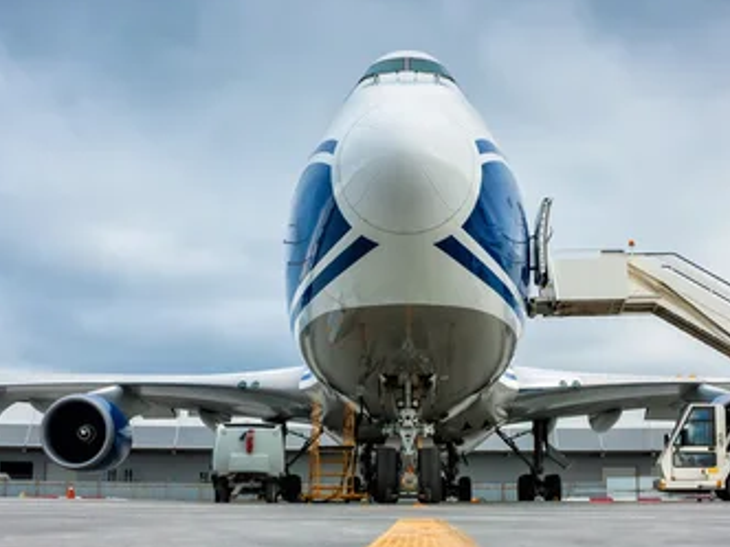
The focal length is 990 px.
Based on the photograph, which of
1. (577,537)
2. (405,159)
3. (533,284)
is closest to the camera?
(577,537)

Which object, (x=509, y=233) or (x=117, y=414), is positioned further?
(x=117, y=414)

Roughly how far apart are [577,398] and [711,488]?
8.91 ft

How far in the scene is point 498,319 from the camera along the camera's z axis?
11390 millimetres

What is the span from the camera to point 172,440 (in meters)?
39.9

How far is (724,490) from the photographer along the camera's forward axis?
50.3 ft

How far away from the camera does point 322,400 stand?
15661mm

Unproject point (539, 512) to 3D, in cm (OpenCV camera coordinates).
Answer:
(162, 222, 914)

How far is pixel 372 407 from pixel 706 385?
7.66 m

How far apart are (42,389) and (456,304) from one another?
1066 centimetres

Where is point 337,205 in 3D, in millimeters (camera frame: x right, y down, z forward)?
(-286, -719, 10524)

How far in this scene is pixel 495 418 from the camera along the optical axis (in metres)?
16.0

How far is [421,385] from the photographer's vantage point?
12.0 m

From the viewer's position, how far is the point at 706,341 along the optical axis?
53.0 feet

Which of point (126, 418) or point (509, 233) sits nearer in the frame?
point (509, 233)

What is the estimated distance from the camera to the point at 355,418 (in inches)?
586

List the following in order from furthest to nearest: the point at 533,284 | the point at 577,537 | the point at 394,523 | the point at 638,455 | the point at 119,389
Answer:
the point at 638,455, the point at 119,389, the point at 533,284, the point at 394,523, the point at 577,537

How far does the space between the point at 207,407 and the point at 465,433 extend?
5198mm

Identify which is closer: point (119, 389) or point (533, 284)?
point (533, 284)

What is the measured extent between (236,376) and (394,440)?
4.92 m

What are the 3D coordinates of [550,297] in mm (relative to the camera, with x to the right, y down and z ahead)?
(2729, 357, 14470)

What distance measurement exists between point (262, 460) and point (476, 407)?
3.77m

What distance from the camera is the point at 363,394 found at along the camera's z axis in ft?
41.2
